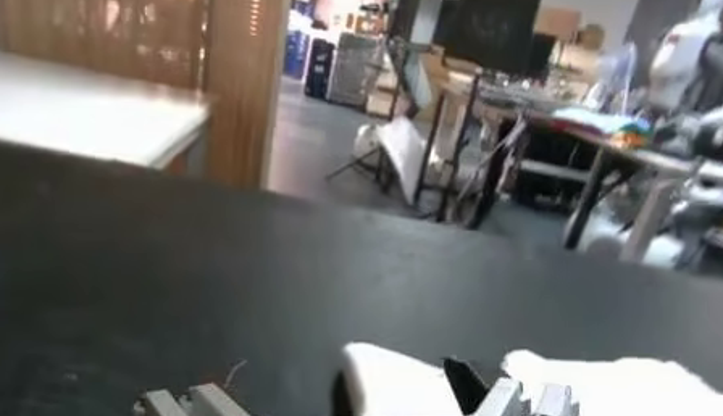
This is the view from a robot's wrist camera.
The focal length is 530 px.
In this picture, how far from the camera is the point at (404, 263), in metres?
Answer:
Approximately 0.528m.
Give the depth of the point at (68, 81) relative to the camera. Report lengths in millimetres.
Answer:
Approximately 990mm.
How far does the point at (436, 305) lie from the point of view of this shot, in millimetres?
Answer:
Approximately 461mm.
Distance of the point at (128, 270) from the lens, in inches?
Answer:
Approximately 16.0in.
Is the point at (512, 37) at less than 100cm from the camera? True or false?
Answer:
False.
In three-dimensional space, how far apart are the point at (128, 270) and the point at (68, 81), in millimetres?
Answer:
Approximately 752mm.
